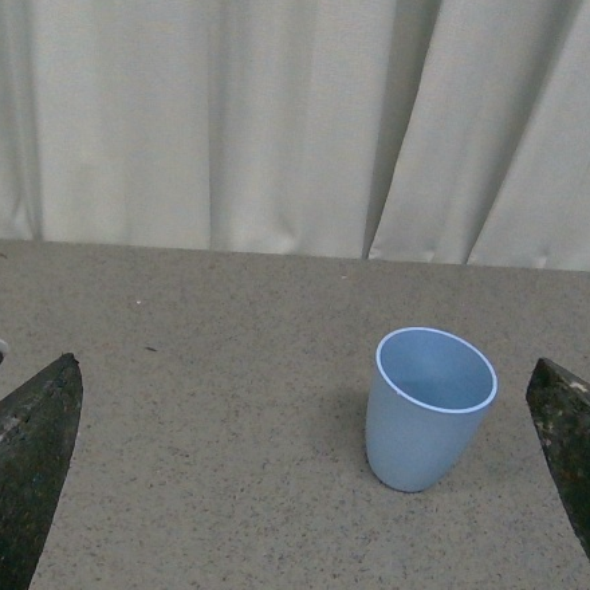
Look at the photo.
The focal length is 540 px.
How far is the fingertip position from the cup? 0.253 metres
